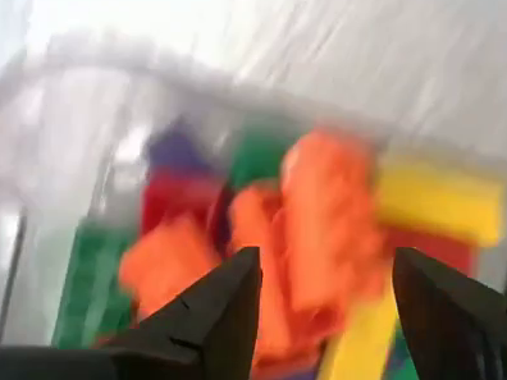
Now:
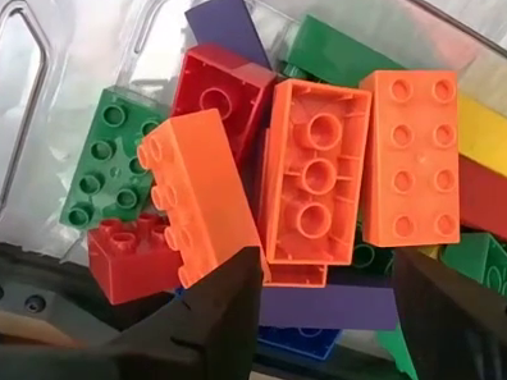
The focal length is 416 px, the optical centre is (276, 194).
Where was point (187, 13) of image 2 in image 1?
[145, 145]
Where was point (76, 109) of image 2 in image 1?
[57, 243]
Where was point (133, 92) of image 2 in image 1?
[106, 220]
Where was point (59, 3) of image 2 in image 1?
[34, 158]
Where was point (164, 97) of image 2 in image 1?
[134, 219]
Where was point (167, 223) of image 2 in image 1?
hidden
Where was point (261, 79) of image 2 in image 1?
[212, 194]
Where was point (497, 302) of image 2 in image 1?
on the gripper
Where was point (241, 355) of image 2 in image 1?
on the gripper
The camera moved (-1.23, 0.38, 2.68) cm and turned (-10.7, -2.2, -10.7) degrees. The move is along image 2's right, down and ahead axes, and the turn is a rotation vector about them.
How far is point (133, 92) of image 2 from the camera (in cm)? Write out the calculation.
Match in image 1: (106, 220)
Lens distortion: small
Without the rotation = (106, 220) rotated by (10.7, 2.2, 10.7) degrees = (128, 112)
Parallax in y = 112 − 92 = 20 px
Pixels from centre = 112 − 194 = -82 px
Depth = (focal length × move down − pixels from centre × move ahead) ÷ parallax = (416 × 0.38 − (-82) × 2.68) ÷ 20 = (158.08 − (-219.76)) ÷ 20 = 377.84 ÷ 20 = 18.9 cm
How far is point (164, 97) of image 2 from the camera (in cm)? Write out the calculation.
Match in image 1: (134, 219)
Lens distortion: small
Without the rotation = (134, 219) rotated by (10.7, 2.2, 10.7) degrees = (155, 116)
Parallax in y = 116 − 97 = 19 px
Pixels from centre = 116 − 194 = -78 px
Depth = (focal length × move down − pixels from centre × move ahead) ÷ parallax = (416 × 0.38 − (-78) × 2.68) ÷ 19 = (158.08 − (-209.04)) ÷ 19 = 367.12 ÷ 19 = 19.3 cm
